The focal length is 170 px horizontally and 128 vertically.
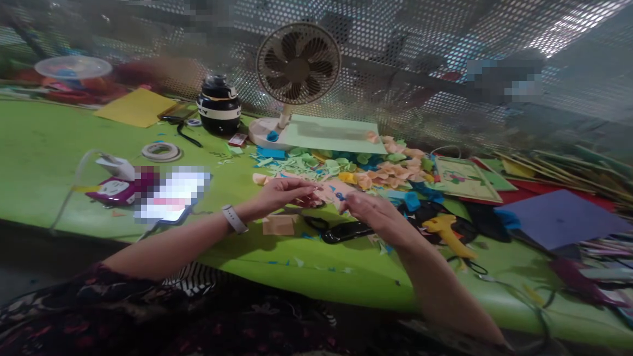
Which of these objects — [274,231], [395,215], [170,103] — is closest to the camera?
[395,215]

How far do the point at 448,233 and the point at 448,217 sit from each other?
0.069 metres

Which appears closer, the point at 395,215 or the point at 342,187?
the point at 395,215

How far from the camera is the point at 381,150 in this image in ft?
1.758

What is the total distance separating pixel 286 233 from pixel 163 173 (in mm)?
339

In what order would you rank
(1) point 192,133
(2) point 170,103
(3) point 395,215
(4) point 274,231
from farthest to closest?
1. (2) point 170,103
2. (1) point 192,133
3. (4) point 274,231
4. (3) point 395,215

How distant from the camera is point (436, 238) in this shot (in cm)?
44.9

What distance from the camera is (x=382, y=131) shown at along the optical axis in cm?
64.9

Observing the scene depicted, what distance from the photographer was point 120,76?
43.2 centimetres

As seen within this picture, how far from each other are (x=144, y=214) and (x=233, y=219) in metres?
0.168

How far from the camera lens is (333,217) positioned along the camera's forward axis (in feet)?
1.264

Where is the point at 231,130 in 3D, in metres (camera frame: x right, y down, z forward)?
(-0.254, -0.188, 0.469)

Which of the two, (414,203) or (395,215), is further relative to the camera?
(414,203)

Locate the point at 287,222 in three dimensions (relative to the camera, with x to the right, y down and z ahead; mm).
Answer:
(-60, 120, 336)

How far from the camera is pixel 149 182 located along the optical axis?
309mm

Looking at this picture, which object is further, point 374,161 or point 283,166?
point 374,161

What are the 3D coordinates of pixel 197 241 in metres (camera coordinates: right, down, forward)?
(-0.171, 0.122, 0.214)

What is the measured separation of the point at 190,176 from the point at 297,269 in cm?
32.5

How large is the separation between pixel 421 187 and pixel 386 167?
0.128 metres

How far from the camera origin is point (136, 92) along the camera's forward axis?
0.442 metres

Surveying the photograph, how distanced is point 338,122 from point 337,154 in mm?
167

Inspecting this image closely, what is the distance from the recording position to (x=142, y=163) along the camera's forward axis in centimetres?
32.4

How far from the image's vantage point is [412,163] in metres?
0.571
